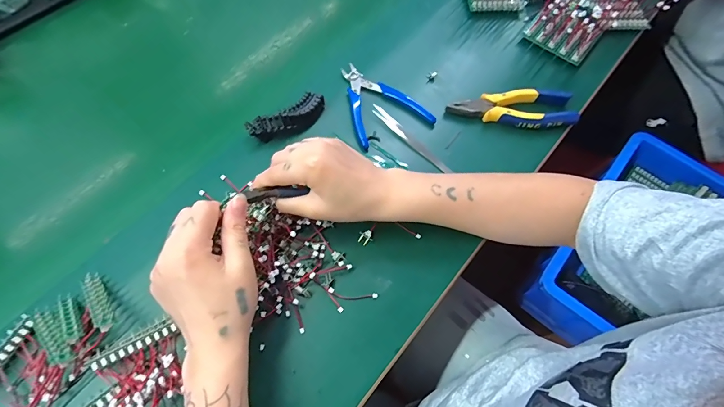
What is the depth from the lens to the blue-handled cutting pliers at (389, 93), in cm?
45.1
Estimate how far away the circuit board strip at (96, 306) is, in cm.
32.3
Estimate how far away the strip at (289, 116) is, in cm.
42.3
